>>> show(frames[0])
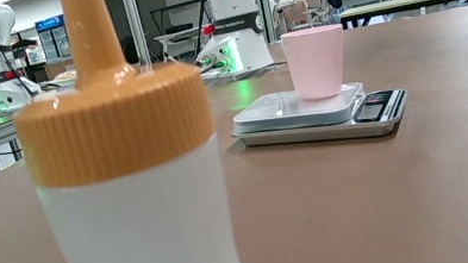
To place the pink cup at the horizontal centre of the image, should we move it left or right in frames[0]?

left

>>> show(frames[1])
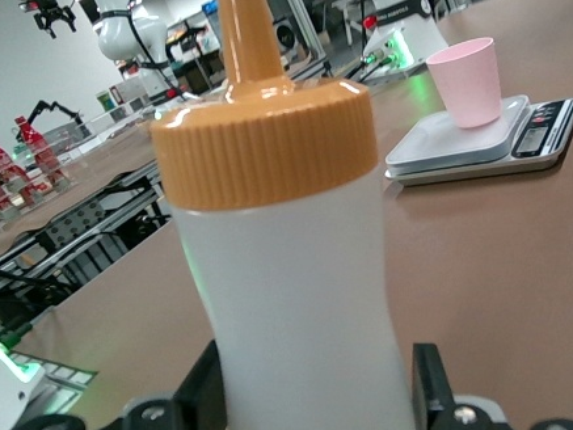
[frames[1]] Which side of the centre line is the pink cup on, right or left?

right

